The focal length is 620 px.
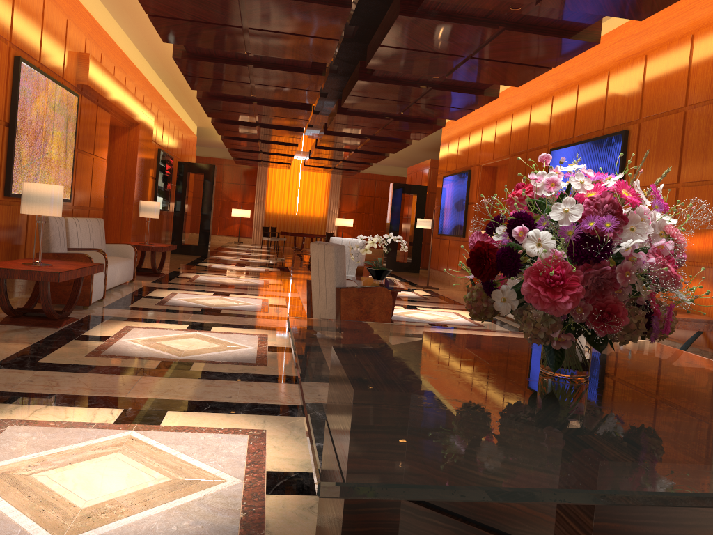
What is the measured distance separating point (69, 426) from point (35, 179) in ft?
15.8

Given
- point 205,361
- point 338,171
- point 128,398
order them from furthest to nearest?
point 338,171 > point 205,361 > point 128,398

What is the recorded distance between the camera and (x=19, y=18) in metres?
6.41

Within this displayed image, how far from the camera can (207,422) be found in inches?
132

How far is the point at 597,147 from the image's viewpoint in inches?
316

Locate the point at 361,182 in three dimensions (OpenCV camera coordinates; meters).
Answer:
(0.21, -2.81, 28.91)

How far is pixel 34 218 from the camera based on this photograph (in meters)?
7.26

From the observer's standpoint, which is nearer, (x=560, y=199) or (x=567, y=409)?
(x=567, y=409)

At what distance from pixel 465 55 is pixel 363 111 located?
15.3ft

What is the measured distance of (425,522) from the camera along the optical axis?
1.45 meters

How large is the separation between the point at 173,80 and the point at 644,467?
14724mm

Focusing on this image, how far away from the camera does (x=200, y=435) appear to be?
3.14m

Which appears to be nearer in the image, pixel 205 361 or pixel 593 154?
pixel 205 361

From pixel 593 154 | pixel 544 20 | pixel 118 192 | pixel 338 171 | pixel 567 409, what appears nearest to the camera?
pixel 567 409

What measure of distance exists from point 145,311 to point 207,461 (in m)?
4.37

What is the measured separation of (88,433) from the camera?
9.96 feet

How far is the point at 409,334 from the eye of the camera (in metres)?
2.29

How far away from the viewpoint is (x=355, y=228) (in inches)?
1140

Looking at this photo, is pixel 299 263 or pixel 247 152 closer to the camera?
pixel 299 263

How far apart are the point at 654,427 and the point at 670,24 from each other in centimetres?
678

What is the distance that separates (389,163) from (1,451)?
25735 mm

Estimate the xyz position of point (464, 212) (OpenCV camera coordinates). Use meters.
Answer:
(2.32, -0.65, 13.31)

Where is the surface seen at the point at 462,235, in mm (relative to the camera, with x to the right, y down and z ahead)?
(2280, -150, 13249)
